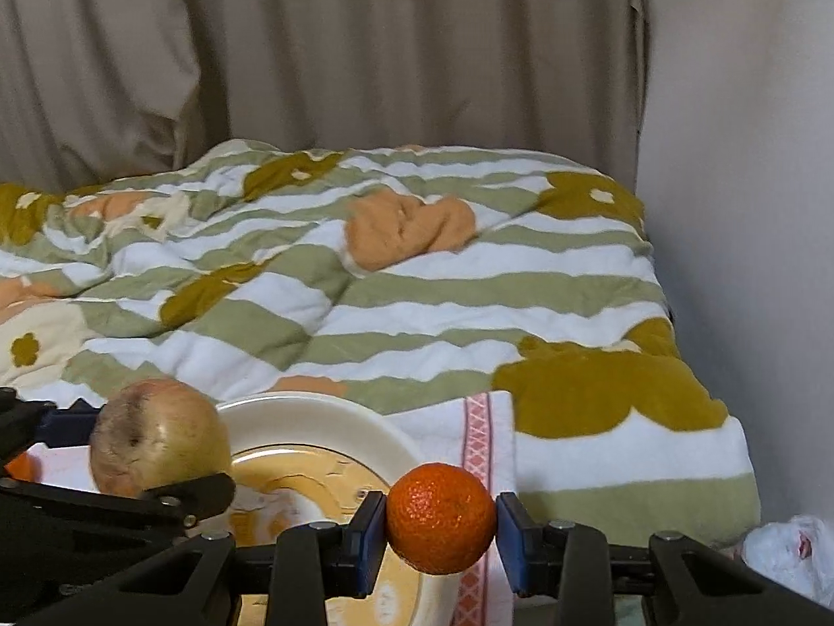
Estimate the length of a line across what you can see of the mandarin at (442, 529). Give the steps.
True span ≈ 3.2 cm
Edges: (442, 462), (442, 575)
Span in pixels = 575 - 462 = 113 px
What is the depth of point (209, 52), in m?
0.957
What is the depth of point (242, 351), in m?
0.585
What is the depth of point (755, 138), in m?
0.557
